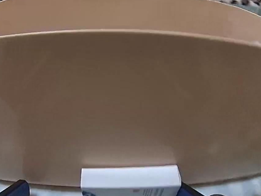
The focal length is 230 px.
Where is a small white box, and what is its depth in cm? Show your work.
Location: (129, 188)
Opposite edges: (81, 190), (180, 186)
Size in the image = √((180 - 81)² + (190 - 186)²) = 99 px
Real size ≈ 5.7 cm
Distance from the camera = focal length · real size / size in the image = 230 · 5.7 / 99 = 13.2 cm
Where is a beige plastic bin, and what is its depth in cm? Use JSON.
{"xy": [125, 100], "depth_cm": 10.2}
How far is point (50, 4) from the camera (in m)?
0.24
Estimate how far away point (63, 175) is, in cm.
14.2
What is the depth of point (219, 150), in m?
0.13
